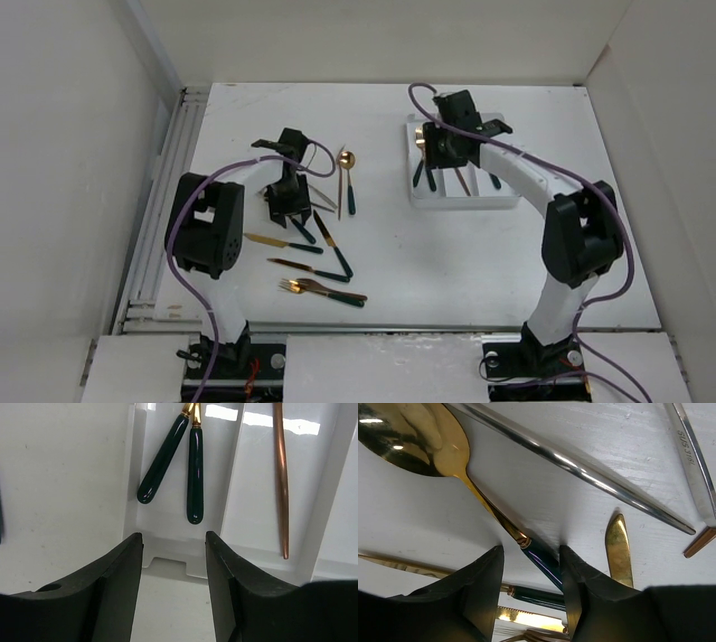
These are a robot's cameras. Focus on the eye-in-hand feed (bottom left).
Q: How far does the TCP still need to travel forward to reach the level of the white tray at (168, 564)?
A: ~1.2 in
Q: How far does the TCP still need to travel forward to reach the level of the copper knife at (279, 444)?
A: ~3.7 in
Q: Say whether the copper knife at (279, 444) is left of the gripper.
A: no
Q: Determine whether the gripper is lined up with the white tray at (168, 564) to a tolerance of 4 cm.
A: no
